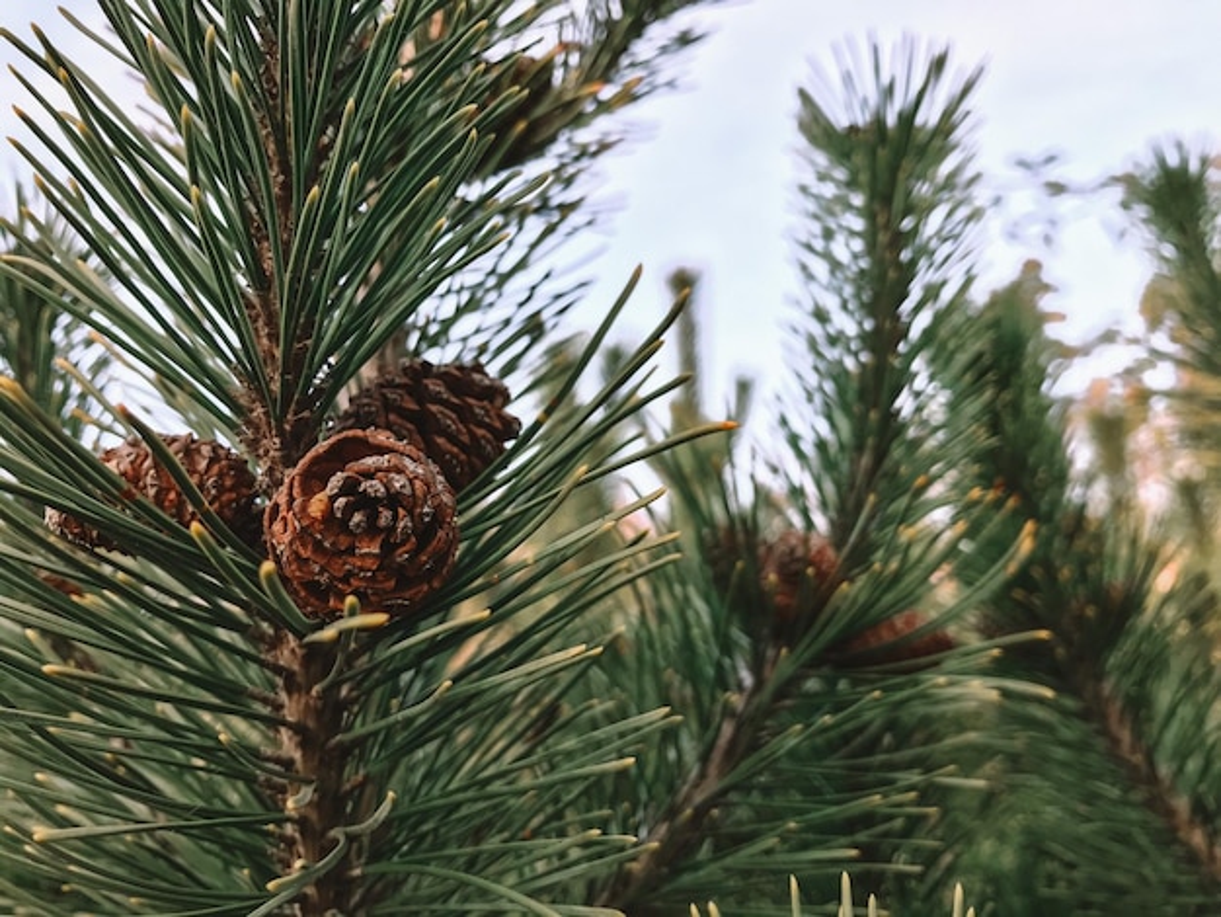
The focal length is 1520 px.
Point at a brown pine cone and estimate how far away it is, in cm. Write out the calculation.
Position in the image: (164, 492)
Endpoints: (47, 510), (252, 477)
Span in the image = sqrt((252 - 47)**2 + (510 - 477)**2) = 208 px
Physical span ~ 4.6 cm
Depth = focal length * physical span / span in the image = 1520 * 4.6 / 208 = 33.6 cm
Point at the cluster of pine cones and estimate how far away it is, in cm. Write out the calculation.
Position in the image: (344, 490)
Endpoints: (59, 533), (515, 436)
Span in the image = sqrt((515 - 59)**2 + (533 - 436)**2) = 466 px
Physical span ~ 10.1 cm
Depth = focal length * physical span / span in the image = 1520 * 10.1 / 466 = 32.9 cm
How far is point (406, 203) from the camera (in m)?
0.362
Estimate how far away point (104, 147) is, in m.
0.330
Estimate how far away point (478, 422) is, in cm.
37.0
